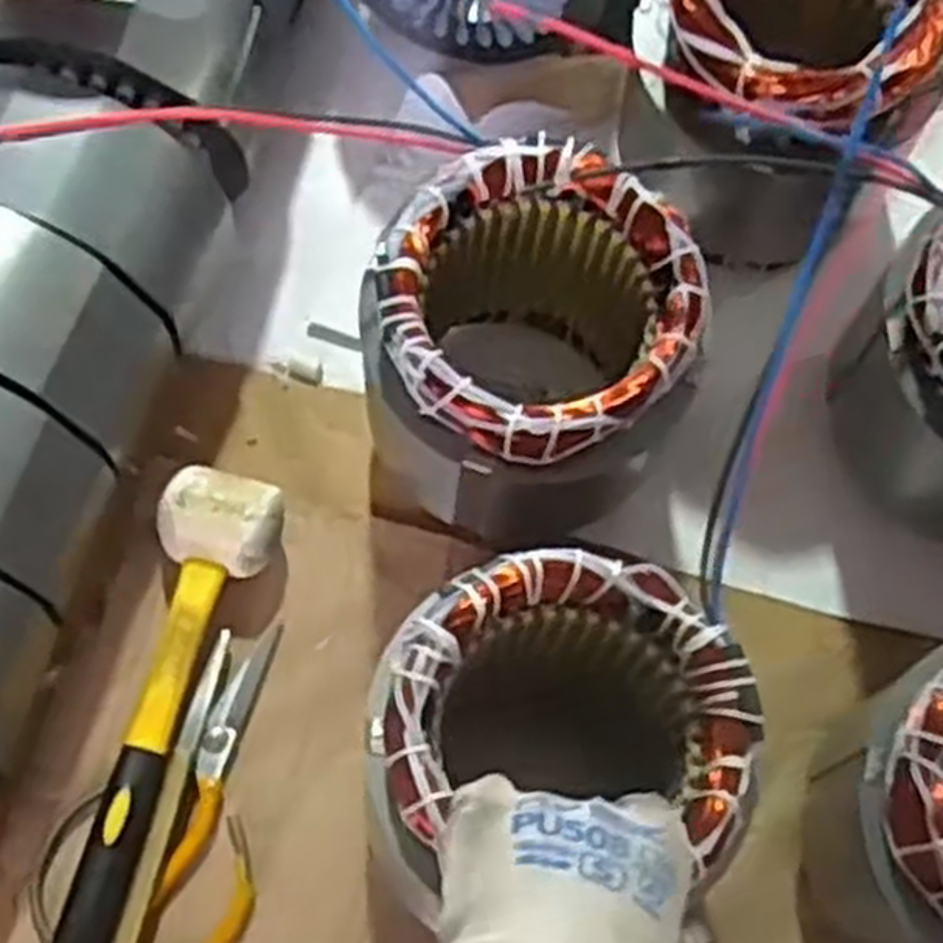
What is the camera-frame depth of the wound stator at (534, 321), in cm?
57.8
